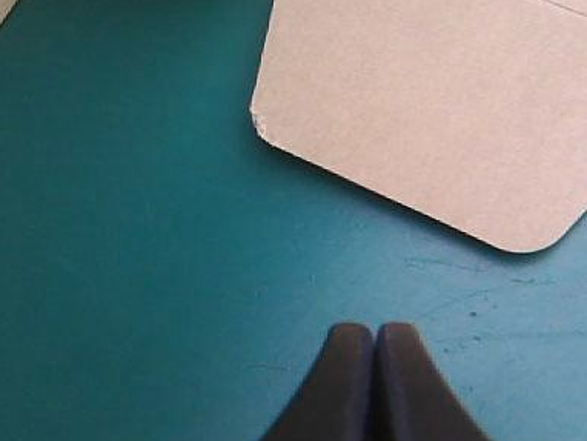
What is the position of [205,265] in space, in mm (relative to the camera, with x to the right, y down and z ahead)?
(-33, 17, 291)

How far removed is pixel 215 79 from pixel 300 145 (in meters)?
0.049

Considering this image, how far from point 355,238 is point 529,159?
70 millimetres

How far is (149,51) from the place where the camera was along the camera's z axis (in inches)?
12.67

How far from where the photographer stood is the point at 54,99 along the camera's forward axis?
1.066ft

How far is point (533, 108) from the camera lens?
0.276 metres

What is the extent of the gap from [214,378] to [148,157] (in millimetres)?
92

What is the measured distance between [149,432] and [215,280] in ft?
0.186

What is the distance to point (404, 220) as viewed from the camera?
10.96 inches

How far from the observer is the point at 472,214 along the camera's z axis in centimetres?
27.0

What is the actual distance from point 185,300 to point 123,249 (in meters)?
0.033

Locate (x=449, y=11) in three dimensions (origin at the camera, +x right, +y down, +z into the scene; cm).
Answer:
(6.2, -8.3, 29.4)

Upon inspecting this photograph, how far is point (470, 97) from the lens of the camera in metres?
0.282

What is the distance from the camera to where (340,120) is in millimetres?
291

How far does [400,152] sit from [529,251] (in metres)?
0.060

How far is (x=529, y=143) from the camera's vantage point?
0.272 metres

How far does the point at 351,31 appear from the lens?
301mm

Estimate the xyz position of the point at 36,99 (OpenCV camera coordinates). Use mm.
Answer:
(-106, -51, 326)
